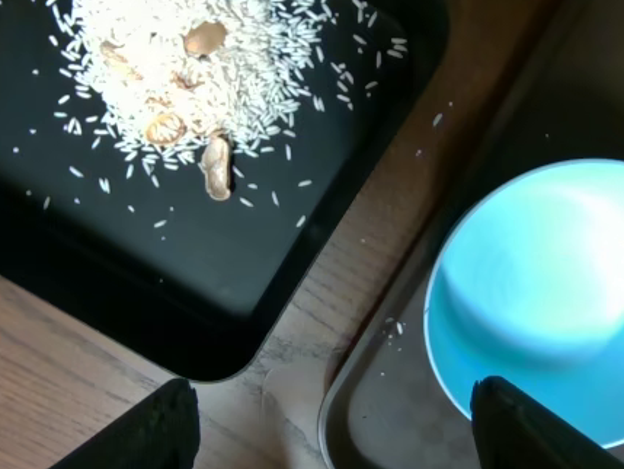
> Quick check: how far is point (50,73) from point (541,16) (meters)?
~0.224m
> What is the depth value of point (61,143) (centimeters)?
The camera is 22.6cm from point (61,143).
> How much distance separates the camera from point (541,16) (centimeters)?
20.4cm from the camera.
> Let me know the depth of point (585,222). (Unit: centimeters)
Point (585,222) sits about 21.4cm away.
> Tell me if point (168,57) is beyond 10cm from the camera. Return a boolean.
true
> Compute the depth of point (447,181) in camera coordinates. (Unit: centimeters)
Estimated at 22.1cm.
